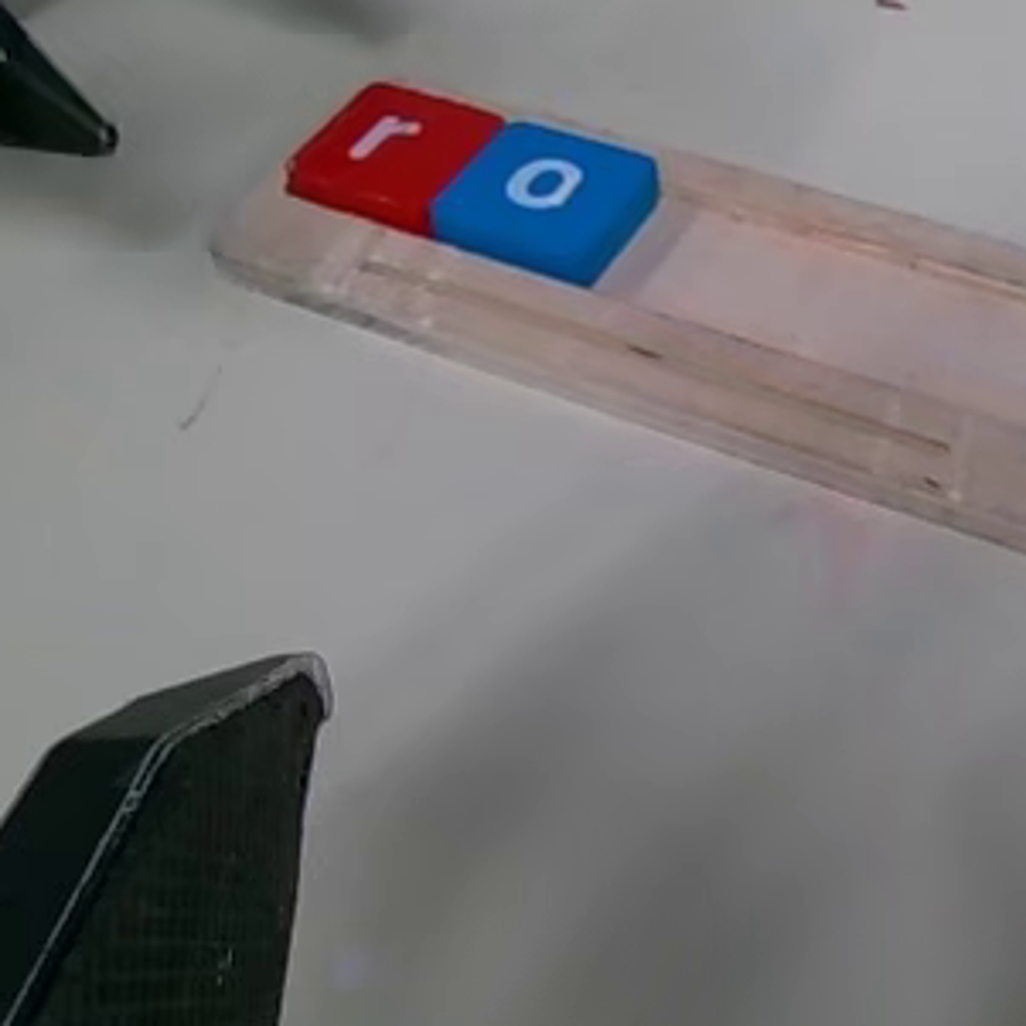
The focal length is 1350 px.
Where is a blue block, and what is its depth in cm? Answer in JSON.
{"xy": [550, 199], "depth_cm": 22.6}
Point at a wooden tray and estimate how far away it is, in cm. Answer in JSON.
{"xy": [928, 369], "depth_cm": 21.1}
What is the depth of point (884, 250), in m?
0.226
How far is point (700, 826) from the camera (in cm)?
17.3
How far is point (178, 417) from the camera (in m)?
0.218
